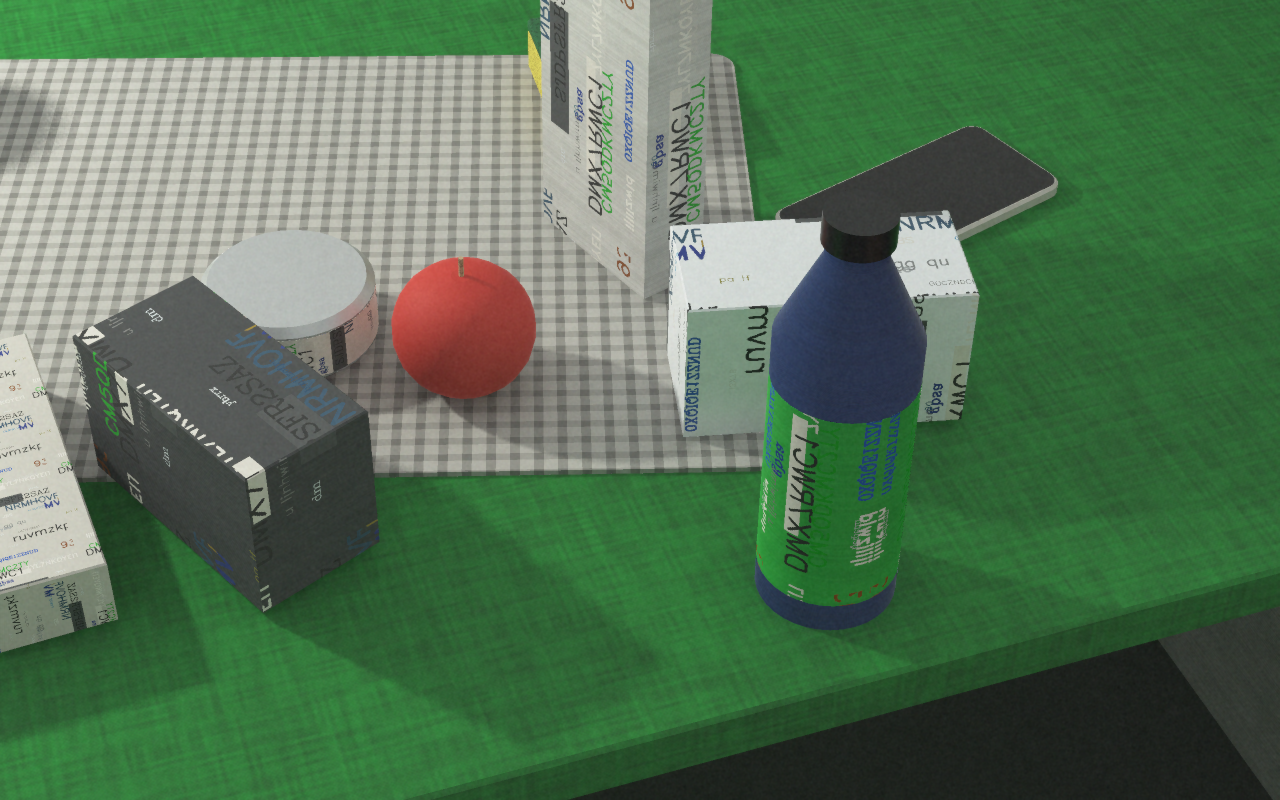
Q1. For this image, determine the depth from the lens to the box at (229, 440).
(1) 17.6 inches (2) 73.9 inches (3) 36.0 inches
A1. (3) 36.0 inches

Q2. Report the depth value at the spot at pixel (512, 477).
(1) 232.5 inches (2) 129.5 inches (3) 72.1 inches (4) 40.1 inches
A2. (4) 40.1 inches

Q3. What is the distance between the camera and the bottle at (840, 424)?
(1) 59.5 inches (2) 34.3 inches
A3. (2) 34.3 inches

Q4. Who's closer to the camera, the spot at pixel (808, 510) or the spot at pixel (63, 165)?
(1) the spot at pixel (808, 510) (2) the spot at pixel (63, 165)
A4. (1) the spot at pixel (808, 510)

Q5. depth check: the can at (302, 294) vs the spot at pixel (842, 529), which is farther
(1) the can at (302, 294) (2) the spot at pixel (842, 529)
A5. (1) the can at (302, 294)

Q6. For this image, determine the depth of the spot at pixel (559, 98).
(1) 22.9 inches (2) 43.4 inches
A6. (2) 43.4 inches

